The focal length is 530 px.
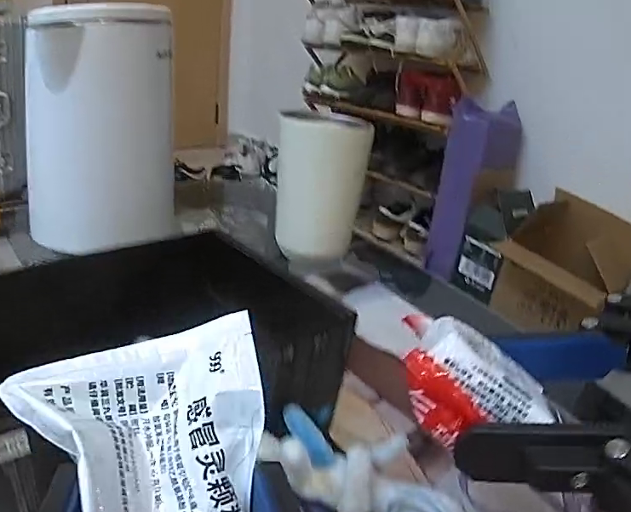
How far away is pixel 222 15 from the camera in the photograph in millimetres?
2572

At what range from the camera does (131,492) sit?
10.4 cm

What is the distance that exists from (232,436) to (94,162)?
1.193 feet

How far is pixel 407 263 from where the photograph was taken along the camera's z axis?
0.528m

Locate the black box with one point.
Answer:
[311, 321]

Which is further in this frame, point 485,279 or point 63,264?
point 485,279

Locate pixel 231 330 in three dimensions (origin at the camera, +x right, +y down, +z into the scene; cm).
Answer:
(-2.2, 1.9, 13.5)

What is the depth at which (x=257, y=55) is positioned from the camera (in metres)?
2.537

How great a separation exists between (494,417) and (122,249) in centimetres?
21.2

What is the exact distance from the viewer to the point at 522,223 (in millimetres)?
1492

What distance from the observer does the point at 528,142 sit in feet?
5.288

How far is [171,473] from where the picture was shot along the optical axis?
0.363 ft

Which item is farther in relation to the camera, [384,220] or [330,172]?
[384,220]

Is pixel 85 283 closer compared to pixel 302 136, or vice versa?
pixel 85 283

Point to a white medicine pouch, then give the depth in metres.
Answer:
(152, 457), 0.112 metres

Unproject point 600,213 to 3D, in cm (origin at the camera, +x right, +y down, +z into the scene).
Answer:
(86.8, -15.7, 140.6)

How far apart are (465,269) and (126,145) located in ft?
4.265

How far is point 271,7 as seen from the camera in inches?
93.81

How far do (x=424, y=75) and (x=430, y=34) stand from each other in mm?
150
